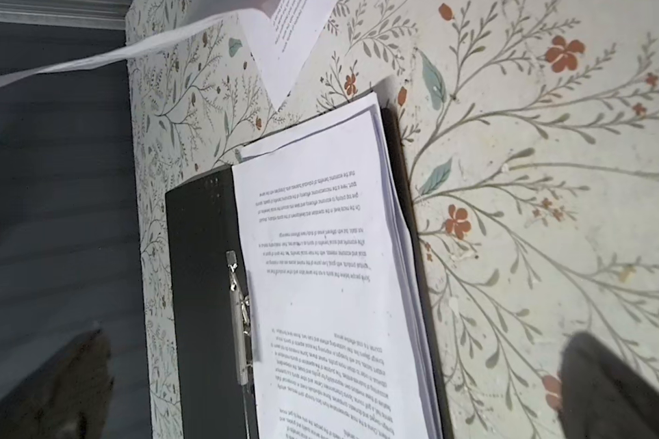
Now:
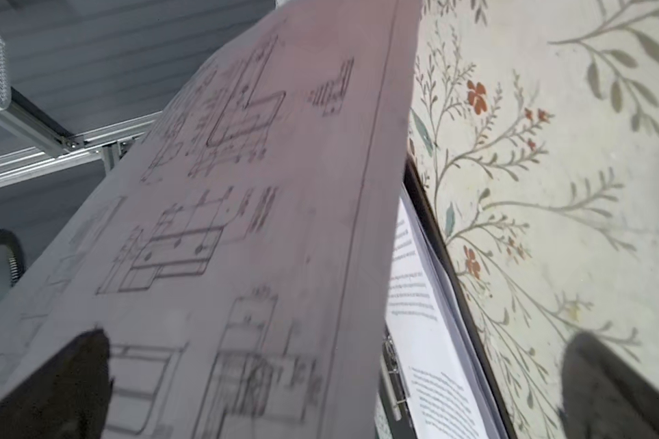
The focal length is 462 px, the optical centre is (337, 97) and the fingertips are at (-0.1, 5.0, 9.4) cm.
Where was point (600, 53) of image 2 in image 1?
out of view
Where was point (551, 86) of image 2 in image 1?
out of view
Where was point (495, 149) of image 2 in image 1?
[568, 109]
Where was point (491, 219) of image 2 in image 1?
[521, 179]
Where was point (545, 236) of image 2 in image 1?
[613, 200]
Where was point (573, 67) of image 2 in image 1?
out of view
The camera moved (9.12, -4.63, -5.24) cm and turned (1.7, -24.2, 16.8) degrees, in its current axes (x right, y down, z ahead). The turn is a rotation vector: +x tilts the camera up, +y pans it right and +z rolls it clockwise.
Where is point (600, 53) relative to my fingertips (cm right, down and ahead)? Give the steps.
Match in image 1: out of view, so can't triangulate
Depth: about 11.7 cm
Right of the camera = (x - centre x) * depth / focal length = (600 - 337) * 11.7 / 462 = 6.7 cm
Down from the camera = (y - centre y) * depth / focal length = (53 - 97) * 11.7 / 462 = -1.1 cm
From the fingertips = (right, down, depth) - fingertips = (6.7, -1.1, 11.7) - (-0.1, 5.0, 9.4) = (6.8, -6.1, 2.3) cm
Between the fingers? no
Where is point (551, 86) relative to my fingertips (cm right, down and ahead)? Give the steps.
Match in image 1: out of view, so can't triangulate
Depth: about 13.8 cm
Right of the camera = (x - centre x) * depth / focal length = (551 - 337) * 13.8 / 462 = 6.4 cm
Down from the camera = (y - centre y) * depth / focal length = (86 - 97) * 13.8 / 462 = -0.3 cm
From the fingertips = (right, down, depth) - fingertips = (6.4, -0.3, 13.8) - (-0.1, 5.0, 9.4) = (6.5, -5.3, 4.4) cm
Between the fingers? no
